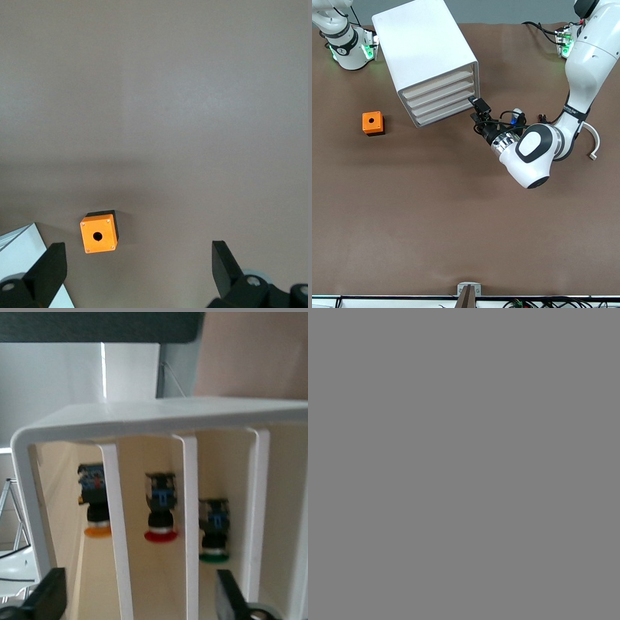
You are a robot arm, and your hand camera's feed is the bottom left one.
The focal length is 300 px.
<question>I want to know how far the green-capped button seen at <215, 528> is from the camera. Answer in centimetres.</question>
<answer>The camera is 35.3 centimetres from the green-capped button seen at <215, 528>.</answer>
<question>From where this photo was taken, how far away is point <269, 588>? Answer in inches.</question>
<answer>Maybe 14.6 inches.</answer>
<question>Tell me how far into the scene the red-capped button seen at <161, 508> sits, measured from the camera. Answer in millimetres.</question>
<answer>326 millimetres or so.</answer>
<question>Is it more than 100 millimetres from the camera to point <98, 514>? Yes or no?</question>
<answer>yes</answer>
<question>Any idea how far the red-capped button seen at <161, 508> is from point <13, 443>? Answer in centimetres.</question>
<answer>Estimated: 16.8 centimetres.</answer>
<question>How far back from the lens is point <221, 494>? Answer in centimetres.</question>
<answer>36.3 centimetres, roughly.</answer>
